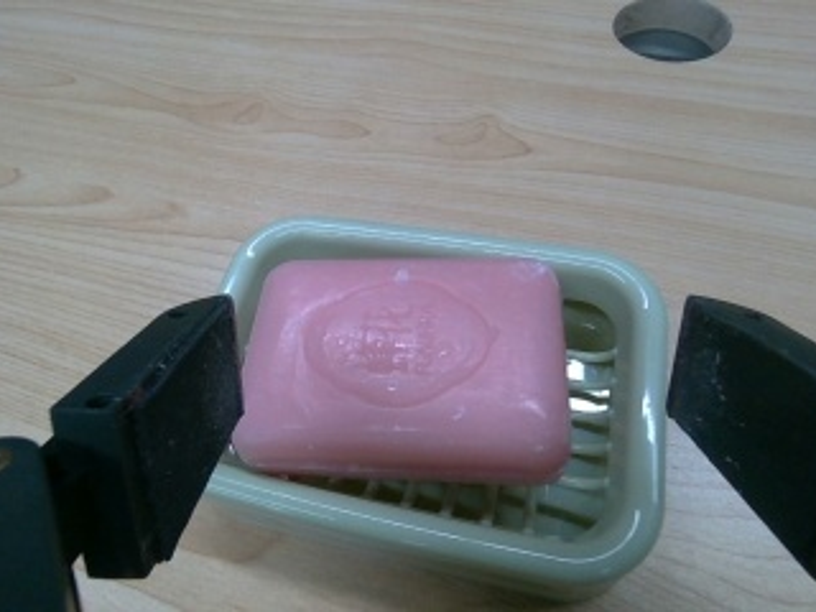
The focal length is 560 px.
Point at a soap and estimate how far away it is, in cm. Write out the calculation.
Location: (404, 383)
Opposite edges: (401, 261), (401, 478)
Size in the image = 478 - 261 = 217 px
Real size ~ 5.2 cm
Distance from the camera = focal length * real size / size in the image = 560 * 5.2 / 217 = 13.4 cm
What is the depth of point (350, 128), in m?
0.24
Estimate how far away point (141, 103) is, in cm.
26.1
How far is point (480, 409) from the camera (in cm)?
12.0
